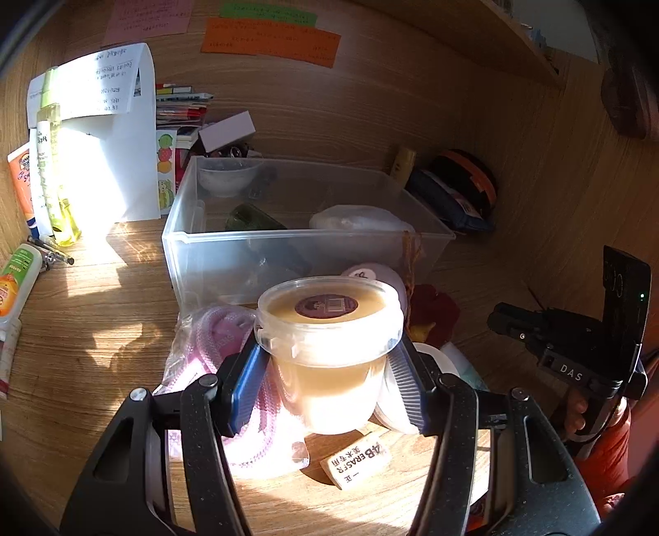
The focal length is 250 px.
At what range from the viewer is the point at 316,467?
118 mm

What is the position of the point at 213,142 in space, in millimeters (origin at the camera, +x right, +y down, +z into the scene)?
(-151, -162, 277)

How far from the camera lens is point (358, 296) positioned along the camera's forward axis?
0.115 m

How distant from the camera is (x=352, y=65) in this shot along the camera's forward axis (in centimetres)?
32.1

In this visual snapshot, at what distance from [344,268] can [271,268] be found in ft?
0.207

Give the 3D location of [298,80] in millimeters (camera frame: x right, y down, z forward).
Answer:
(-49, -292, 317)

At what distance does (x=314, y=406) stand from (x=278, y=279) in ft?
0.376

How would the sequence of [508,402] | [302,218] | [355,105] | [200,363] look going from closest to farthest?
1. [508,402]
2. [200,363]
3. [302,218]
4. [355,105]

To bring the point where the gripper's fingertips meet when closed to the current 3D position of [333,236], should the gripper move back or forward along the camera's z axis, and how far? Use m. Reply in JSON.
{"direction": "forward", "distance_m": 0.049}

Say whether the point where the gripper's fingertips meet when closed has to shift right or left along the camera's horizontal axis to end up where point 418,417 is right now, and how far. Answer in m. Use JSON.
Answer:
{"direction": "right", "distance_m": 0.030}

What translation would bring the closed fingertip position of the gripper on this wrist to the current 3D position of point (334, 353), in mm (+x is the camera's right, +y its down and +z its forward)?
(2, -4, -43)

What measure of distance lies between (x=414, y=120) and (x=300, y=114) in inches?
9.09

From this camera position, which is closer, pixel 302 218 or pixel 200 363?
pixel 200 363

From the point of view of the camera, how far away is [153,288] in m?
0.189

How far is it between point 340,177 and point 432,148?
0.978 ft

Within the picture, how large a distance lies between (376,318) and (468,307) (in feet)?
0.780

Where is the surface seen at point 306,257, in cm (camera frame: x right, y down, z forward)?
(-1.7, -0.7, 18.7)

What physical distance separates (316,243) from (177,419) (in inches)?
5.55

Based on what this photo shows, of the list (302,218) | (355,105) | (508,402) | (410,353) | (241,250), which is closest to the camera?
(508,402)

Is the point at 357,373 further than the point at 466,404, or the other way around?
the point at 357,373

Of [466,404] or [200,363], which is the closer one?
[466,404]

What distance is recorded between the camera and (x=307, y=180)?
1.008 ft

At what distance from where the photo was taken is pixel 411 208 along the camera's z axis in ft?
0.949

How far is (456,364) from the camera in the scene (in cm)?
17.4

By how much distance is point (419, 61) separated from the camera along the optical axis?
1.094 ft

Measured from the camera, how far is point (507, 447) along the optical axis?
4.6 centimetres

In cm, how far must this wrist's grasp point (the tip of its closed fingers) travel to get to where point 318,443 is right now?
7.8
